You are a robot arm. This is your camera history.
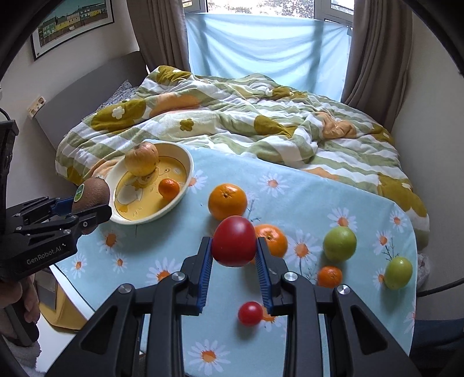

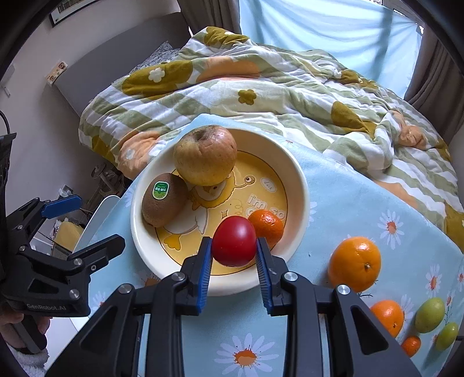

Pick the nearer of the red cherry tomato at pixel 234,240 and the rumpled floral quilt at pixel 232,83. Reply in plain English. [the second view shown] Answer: Closer: the red cherry tomato
